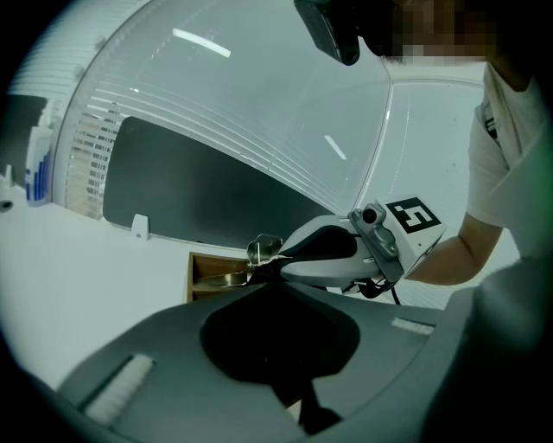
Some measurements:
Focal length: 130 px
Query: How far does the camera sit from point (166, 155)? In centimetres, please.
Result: 22.2 centimetres
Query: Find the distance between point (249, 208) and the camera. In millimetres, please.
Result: 382 millimetres
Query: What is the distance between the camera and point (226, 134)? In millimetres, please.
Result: 288 millimetres
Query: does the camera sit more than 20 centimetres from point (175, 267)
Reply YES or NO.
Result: YES
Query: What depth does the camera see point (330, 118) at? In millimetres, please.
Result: 437 millimetres
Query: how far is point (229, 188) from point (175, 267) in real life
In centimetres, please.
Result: 23.8 centimetres
